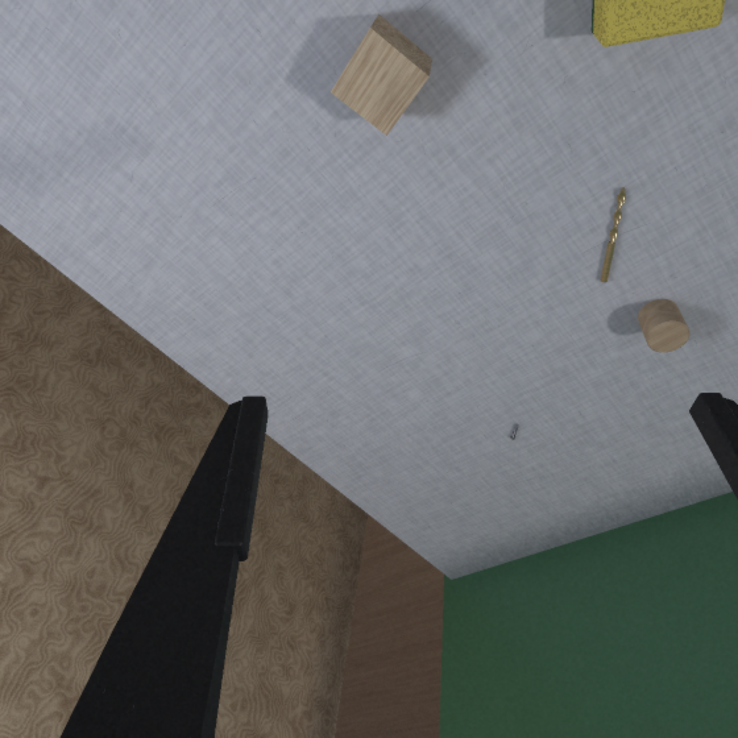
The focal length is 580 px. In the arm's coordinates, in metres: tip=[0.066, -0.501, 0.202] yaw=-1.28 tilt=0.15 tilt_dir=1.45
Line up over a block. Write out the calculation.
Block: at (382, 75)
Where the gripper would land: (471, 83)
Offset right in the picture ≈ -0.052 m
Offset up in the picture ≈ 0.012 m
Picture right, in the arm's axes = (cos(yaw), sin(yaw)) = (cos(-1.28), sin(-1.28)) = (0.287, -0.958)
Picture up, in the arm's axes = (-sin(yaw), cos(yaw)) = (0.958, 0.287)
Move = offset right × picture right + offset up × picture up = -0.052 × (0.287, -0.958) + 0.012 × (0.958, 0.287) = (-0.003, 0.053) m
Target = tip + move = (0.066, -0.501) + (-0.003, 0.053) = (0.063, -0.448) m
Distance to move = √((-0.003)² + 0.053²) = 0.053 m
Lined up before moving (within 0.02 m)? 0.053 ≥ 0.02, so no
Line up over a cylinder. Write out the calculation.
Cylinder: at (663, 326)
Where the gripper would land: (471, 83)
Offset right in the picture ≈ 0.157 m
Offset up in the picture ≈ -0.150 m
Picture right, in the arm's axes = (cos(yaw), sin(yaw)) = (cos(-1.28), sin(-1.28)) = (0.287, -0.958)
Picture up, in the arm's axes = (-sin(yaw), cos(yaw)) = (0.958, 0.287)
Move = offset right × picture right + offset up × picture up = 0.157 × (0.287, -0.958) + (-0.150) × (0.958, 0.287) = (-0.099, -0.193) m
Target = tip + move = (0.066, -0.501) + (-0.099, -0.193) = (-0.033, -0.694) m
Distance to move = √((-0.099)² + (-0.193)²) = 0.217 m
Lined up before moving (within 0.02 m)? 0.217 ≥ 0.02, so no
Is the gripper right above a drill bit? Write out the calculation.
Drill bit: at (613, 237)
Where the gripper would land: (471, 83)
Offset right in the picture ≈ 0.112 m
Offset up in the picture ≈ -0.096 m
Picture right, in the arm's axes = (cos(yaw), sin(yaw)) = (cos(-1.28), sin(-1.28)) = (0.287, -0.958)
Picture up, in the arm's axes = (-sin(yaw), cos(yaw)) = (0.958, 0.287)
Move = offset right × picture right + offset up × picture up = 0.112 × (0.287, -0.958) + (-0.096) × (0.958, 0.287) = (-0.060, -0.135) m
Target = tip + move = (0.066, -0.501) + (-0.060, -0.135) = (0.006, -0.636) m
Distance to move = √((-0.060)² + (-0.135)²) = 0.148 m
Lined up (within 0.02 m)? 0.148 ≥ 0.02, so no
